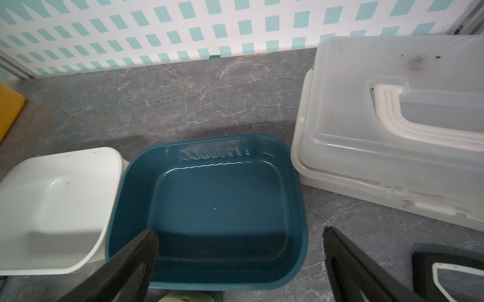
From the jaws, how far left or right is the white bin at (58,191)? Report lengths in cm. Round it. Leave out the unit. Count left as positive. 37
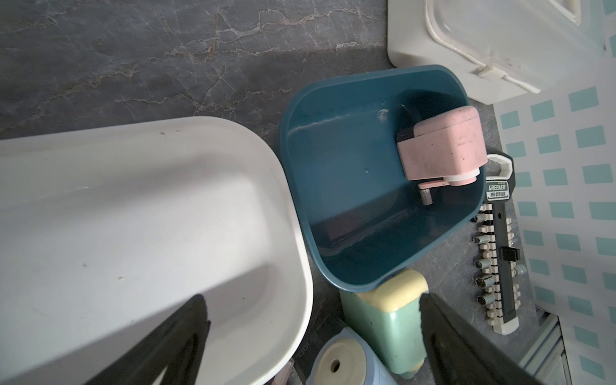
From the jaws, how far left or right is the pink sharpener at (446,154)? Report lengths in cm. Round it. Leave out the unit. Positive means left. -14
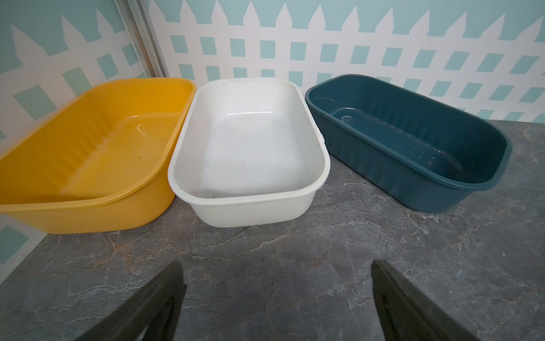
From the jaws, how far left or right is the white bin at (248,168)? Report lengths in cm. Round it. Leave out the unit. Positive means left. 4
